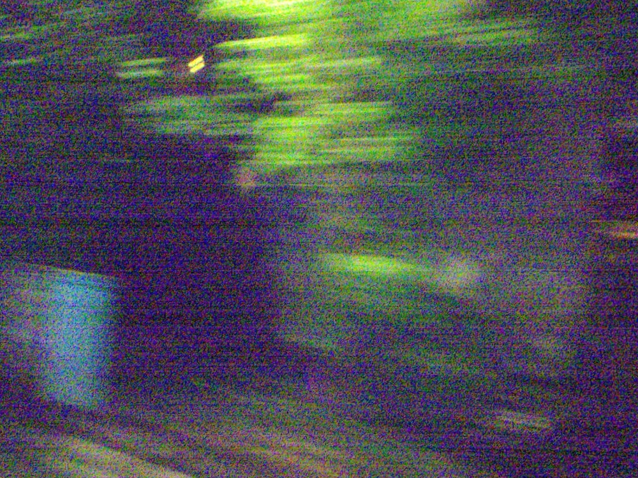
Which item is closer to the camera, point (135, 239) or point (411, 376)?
point (411, 376)

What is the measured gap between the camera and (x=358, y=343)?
5.38m

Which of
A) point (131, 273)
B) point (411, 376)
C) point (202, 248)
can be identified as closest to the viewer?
point (411, 376)

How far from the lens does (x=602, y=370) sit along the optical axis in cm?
710

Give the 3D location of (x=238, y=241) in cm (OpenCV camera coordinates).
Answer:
(-175, 5, 1355)

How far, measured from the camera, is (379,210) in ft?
17.9

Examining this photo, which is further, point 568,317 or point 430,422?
point 568,317

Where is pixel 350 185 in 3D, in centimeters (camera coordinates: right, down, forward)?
(26, -44, 558)

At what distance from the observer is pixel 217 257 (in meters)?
13.3

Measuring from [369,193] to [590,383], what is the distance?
3.52 m

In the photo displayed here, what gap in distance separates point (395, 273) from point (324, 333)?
0.77 meters

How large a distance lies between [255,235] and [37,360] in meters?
8.47

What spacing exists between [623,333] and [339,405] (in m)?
3.64

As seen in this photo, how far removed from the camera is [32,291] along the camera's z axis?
523 cm

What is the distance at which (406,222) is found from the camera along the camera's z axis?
575 cm

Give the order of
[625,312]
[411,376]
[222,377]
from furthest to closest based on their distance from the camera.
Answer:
[222,377] → [625,312] → [411,376]

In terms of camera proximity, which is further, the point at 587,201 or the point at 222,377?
the point at 587,201

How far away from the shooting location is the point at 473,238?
14.7m

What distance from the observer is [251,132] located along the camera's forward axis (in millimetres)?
6259

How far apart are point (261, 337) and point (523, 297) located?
5.79 meters

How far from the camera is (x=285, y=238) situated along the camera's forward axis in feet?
54.0

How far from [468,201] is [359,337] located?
33.1ft

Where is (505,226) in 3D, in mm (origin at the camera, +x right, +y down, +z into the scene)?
(4064, -240, 14496)
